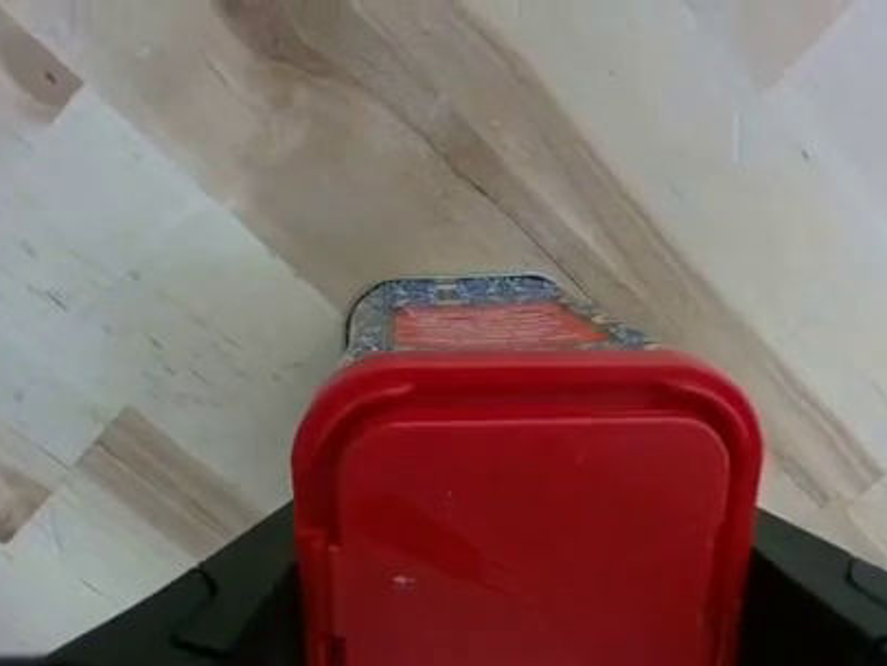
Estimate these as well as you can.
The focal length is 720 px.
How far does the red lid seen at column 522, row 548 sit from the gripper fingertips in cm? Tell me briefly.
3.8 cm in a straight line.
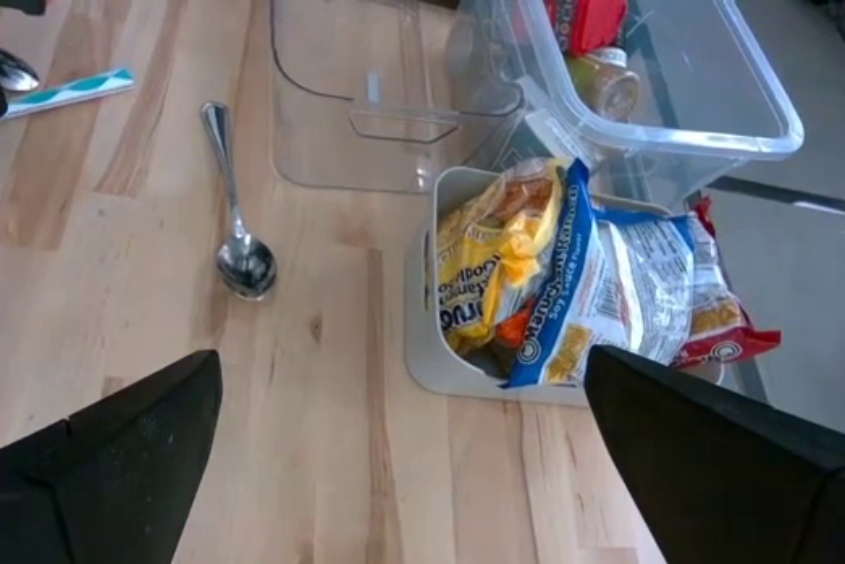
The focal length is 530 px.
How far does the handle seen at column 71, row 89 sit from the gripper fingertips in cm? Tell me briefly.
39.0 cm in a straight line.
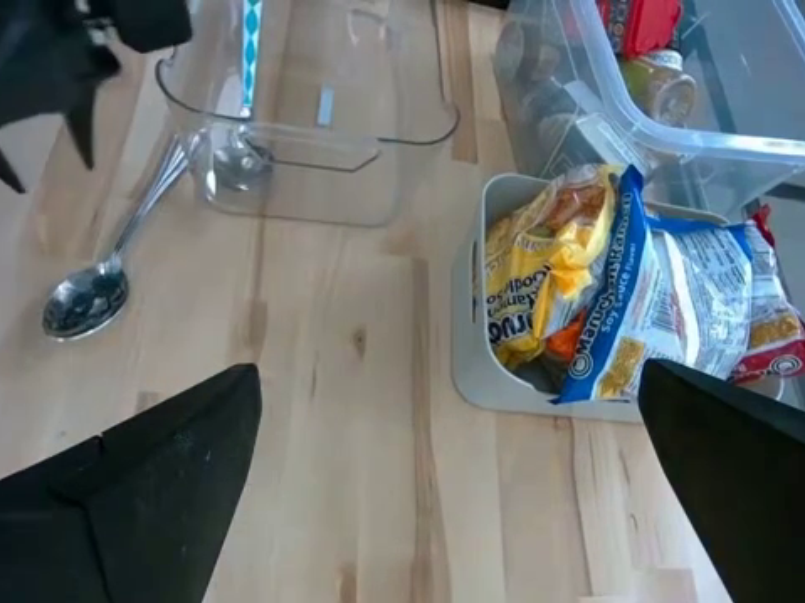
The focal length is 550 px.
How far does the snack bags seen at column 636, row 294 sit from the gripper fingertips in cm? Tell me briefly.
21.3 cm in a straight line.
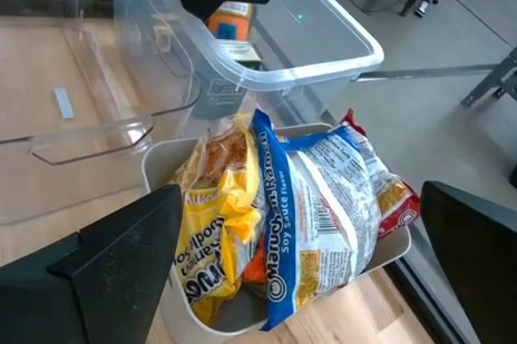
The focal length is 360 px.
How far does the white tub seen at column 172, row 160 sit from the gripper fingertips in cm? Tell me briefly.
17.7 cm in a straight line.
